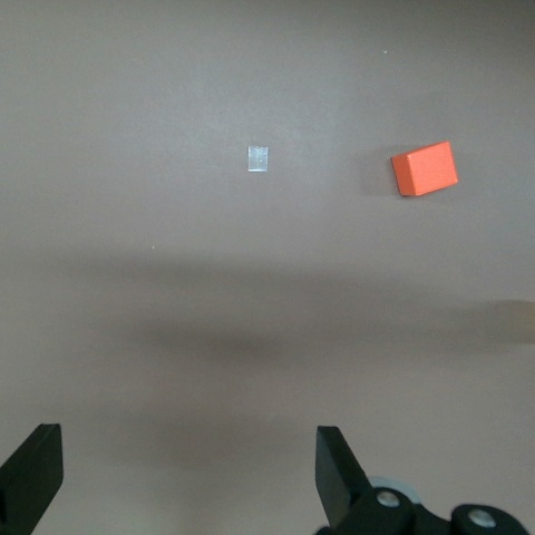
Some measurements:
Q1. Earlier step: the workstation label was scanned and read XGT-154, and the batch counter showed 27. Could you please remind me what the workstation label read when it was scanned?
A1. The workstation label read XGT-154.

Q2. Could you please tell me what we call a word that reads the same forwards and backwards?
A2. A palindrome.

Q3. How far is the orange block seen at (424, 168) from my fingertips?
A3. 17 in

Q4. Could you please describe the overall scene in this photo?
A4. The photo looks down on a smooth, plain grey surface with a soft, wide shadow across it. An orange block rests towards the upper right, and a small, shiny, pale rectangle lies near the upper middle. Two black gripper fingers reach in from the bottom edge.

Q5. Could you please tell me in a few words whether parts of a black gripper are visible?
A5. Yes, along the bottom edge.

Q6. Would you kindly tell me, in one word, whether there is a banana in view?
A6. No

